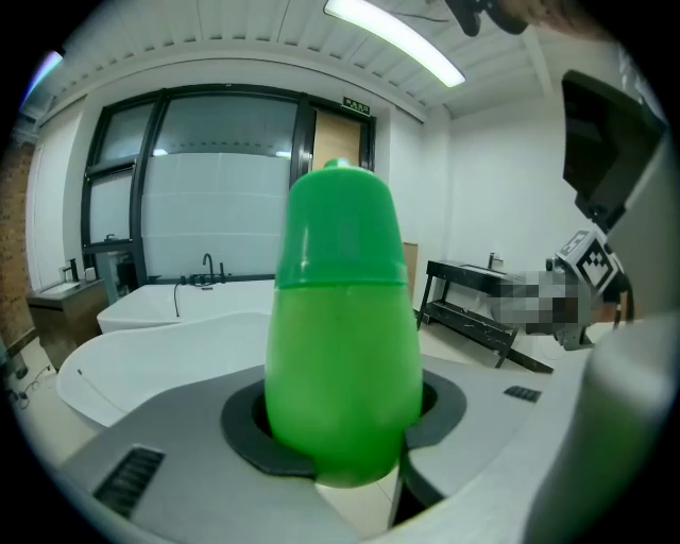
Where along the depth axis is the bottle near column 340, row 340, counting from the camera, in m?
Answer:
about 0.067 meters
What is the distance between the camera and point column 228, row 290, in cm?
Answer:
about 119.8 centimeters
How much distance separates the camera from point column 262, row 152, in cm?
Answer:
about 132.7 centimeters
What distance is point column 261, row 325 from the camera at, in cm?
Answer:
about 69.5 centimeters
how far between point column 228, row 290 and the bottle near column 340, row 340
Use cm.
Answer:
about 149.2 centimeters
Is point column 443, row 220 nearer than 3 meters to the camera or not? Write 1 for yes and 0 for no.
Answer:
1
